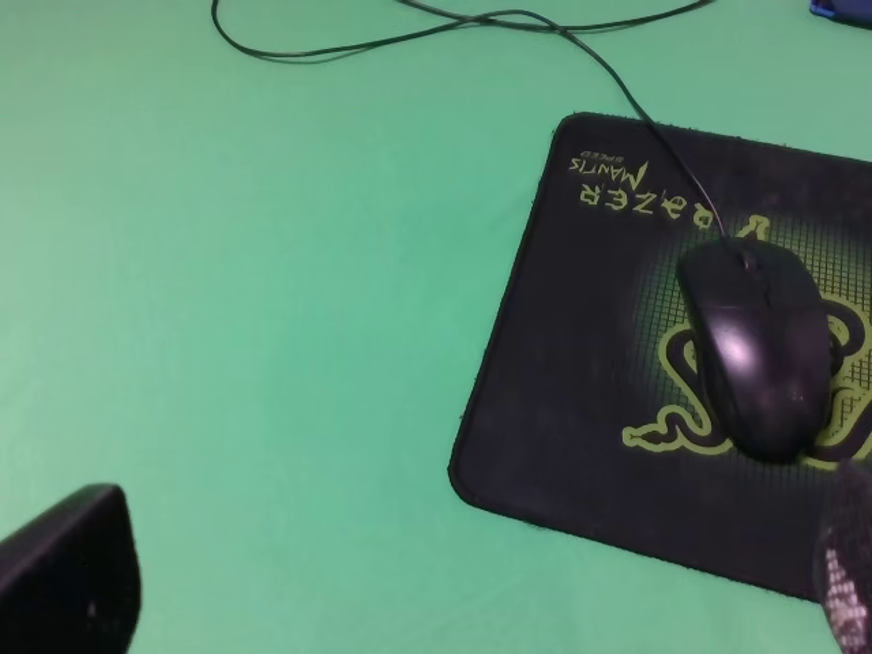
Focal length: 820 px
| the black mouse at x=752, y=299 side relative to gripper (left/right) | Right. |
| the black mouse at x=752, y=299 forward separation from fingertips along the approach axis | 25 cm. |
